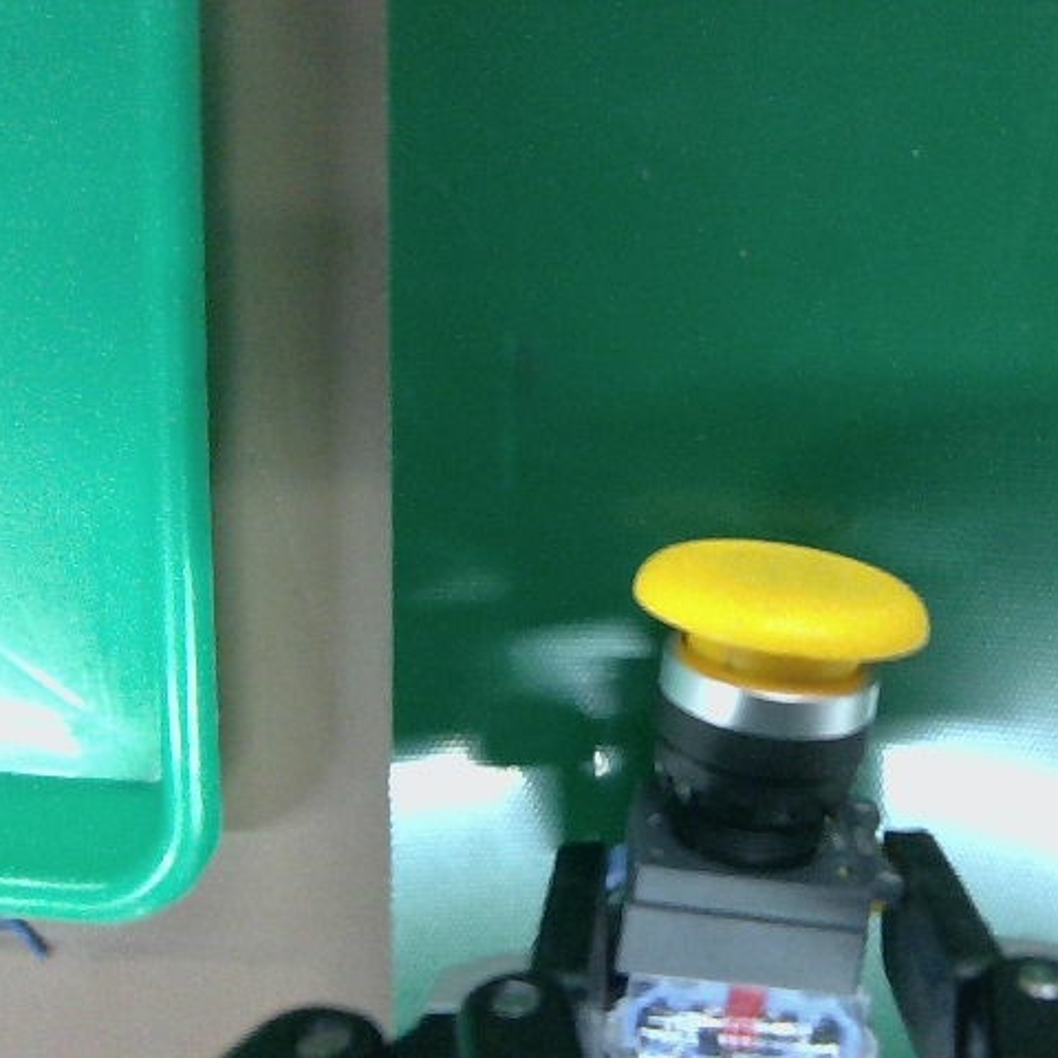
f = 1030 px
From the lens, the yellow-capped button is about 5 in away.
